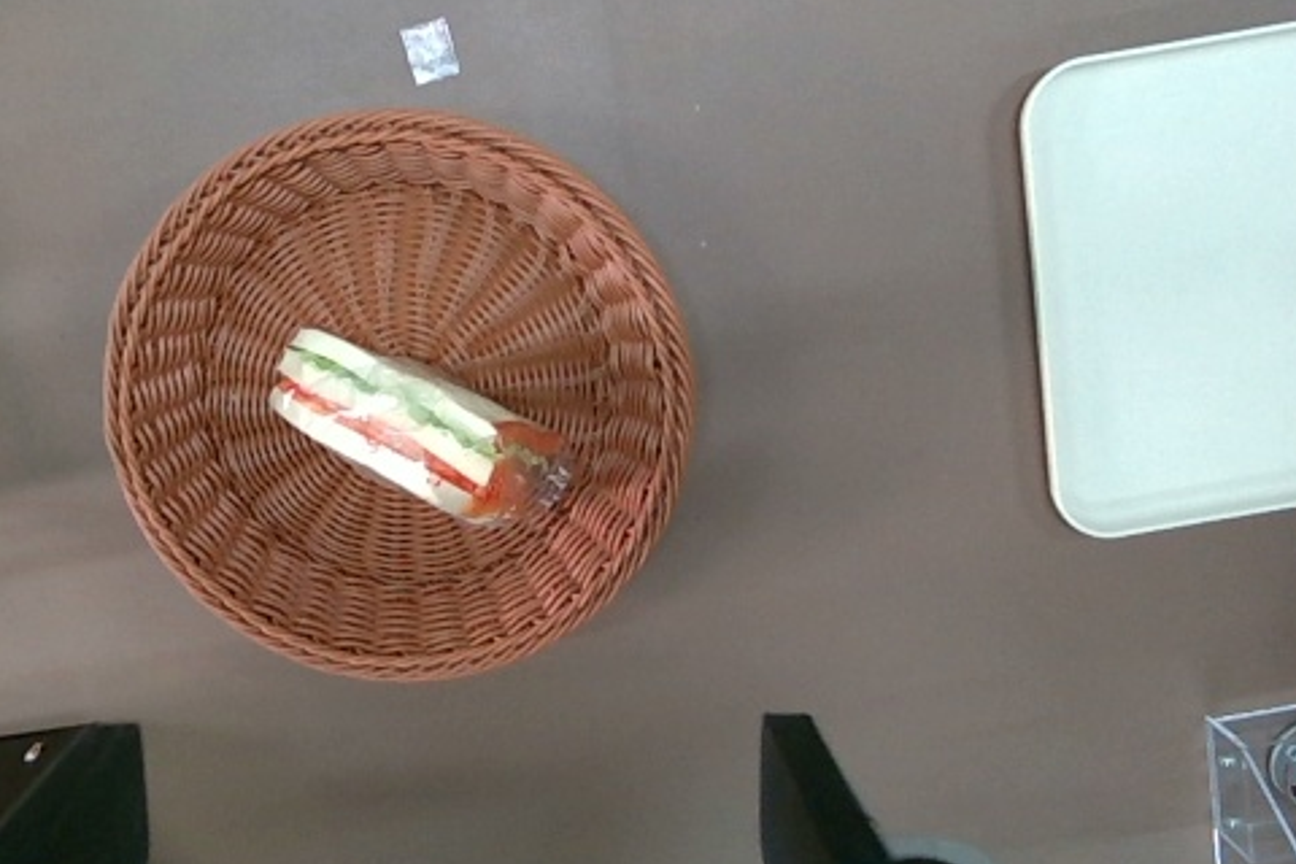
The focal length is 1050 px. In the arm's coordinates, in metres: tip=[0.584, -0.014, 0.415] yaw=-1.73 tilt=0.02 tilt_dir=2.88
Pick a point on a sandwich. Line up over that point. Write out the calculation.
Sandwich: pixel (414, 425)
Going straight down, the gripper lands at: (498, 308)
Offset right in the picture ≈ -0.037 m
Offset up in the picture ≈ -0.040 m
Picture right, in the arm's axes = (cos(yaw), sin(yaw)) = (cos(-1.73), sin(-1.73)) = (-0.159, -0.987)
Picture up, in the arm's axes = (-sin(yaw), cos(yaw)) = (0.987, -0.159)
Move = offset right × picture right + offset up × picture up = -0.037 × (-0.159, -0.987) + (-0.040) × (0.987, -0.159) = (-0.034, 0.043) m
Target = tip + move = (0.584, -0.014) + (-0.034, 0.043) = (0.550, 0.029) m
Length of the move = √((-0.034)² + 0.043²) = 0.055 m
Lined up to begin with (within 0.02 m)? 0.055 ≥ 0.02, so no
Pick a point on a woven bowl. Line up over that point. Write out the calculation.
Woven bowl: pixel (195, 500)
Going straight down, the gripper lands at: (498, 308)
Offset right in the picture ≈ -0.162 m
Offset up in the picture ≈ -0.099 m
Picture right, in the arm's axes = (cos(yaw), sin(yaw)) = (cos(-1.73), sin(-1.73)) = (-0.159, -0.987)
Picture up, in the arm's axes = (-sin(yaw), cos(yaw)) = (0.987, -0.159)
Move = offset right × picture right + offset up × picture up = -0.162 × (-0.159, -0.987) + (-0.099) × (0.987, -0.159) = (-0.072, 0.176) m
Target = tip + move = (0.584, -0.014) + (-0.072, 0.176) = (0.512, 0.162) m
Length of the move = √((-0.072)² + 0.176²) = 0.190 m
Lined up to begin with (within 0.02 m)? 0.190 ≥ 0.02, so no
